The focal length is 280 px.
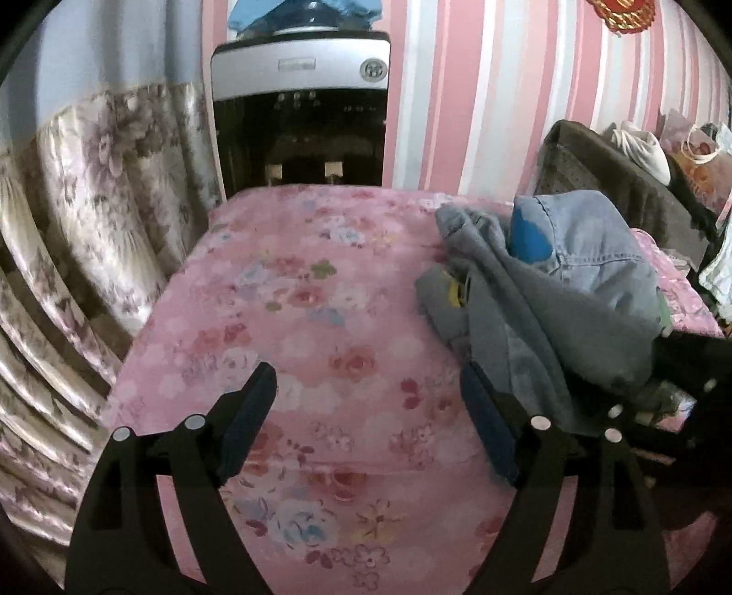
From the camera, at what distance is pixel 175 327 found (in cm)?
22.0

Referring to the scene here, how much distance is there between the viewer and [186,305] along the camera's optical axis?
242 mm

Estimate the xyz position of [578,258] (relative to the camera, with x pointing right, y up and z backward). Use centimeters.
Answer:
(18.8, 3.0, -19.7)

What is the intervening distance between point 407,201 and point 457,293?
0.805ft

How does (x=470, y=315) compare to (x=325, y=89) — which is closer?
(x=470, y=315)

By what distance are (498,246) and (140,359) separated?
1.097ft

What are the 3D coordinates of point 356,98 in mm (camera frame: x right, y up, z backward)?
(-18, 371, -446)

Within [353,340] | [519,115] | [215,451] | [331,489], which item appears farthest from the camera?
[519,115]

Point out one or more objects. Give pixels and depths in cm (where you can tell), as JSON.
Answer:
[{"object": "pink floral bedsheet", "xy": [297, 283], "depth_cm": 27.1}, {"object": "water dispenser", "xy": [299, 114]}, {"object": "pink striped wall", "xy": [480, 91], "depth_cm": 67.3}, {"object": "crumpled grey garment", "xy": [525, 316], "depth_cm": 17.5}, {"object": "dark brown cover", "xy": [613, 169]}]

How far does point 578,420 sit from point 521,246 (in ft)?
0.534

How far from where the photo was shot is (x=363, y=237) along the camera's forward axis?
0.339 metres

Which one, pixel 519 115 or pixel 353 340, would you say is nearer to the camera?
pixel 353 340

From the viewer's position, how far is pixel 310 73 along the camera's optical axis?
399 mm

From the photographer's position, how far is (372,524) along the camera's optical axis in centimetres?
12.2

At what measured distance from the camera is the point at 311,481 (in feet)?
0.461

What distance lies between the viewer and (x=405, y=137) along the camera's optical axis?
79.7 cm

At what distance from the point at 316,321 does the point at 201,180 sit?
75.1cm

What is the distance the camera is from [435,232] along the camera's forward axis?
0.360 meters
